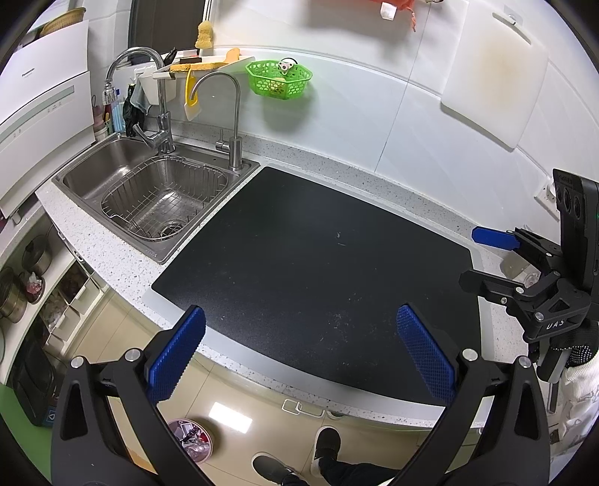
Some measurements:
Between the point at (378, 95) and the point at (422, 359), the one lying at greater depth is the point at (378, 95).
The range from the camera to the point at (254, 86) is 43.7 cm.
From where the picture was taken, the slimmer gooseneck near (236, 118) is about 49.3 cm away.
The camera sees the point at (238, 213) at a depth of 48.0 cm.
